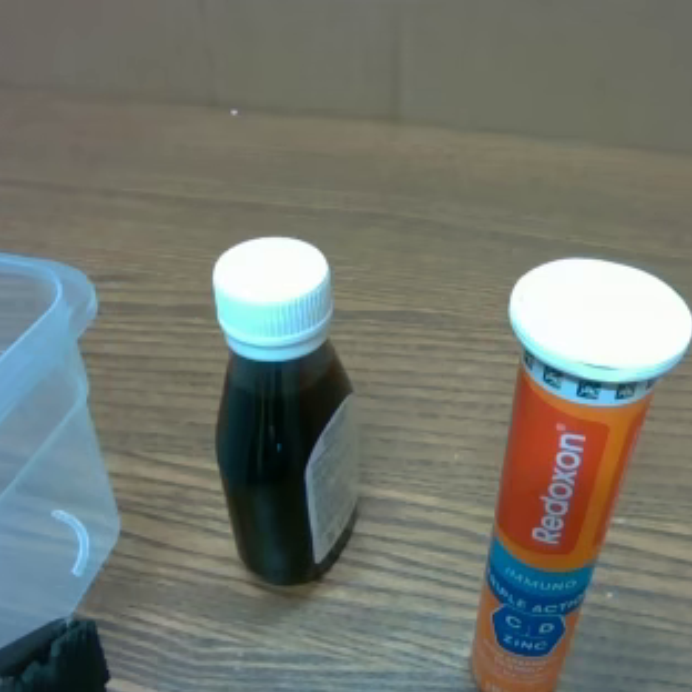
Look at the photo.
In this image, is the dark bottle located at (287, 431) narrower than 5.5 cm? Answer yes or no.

yes

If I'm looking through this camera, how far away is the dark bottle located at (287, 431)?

7.9 in

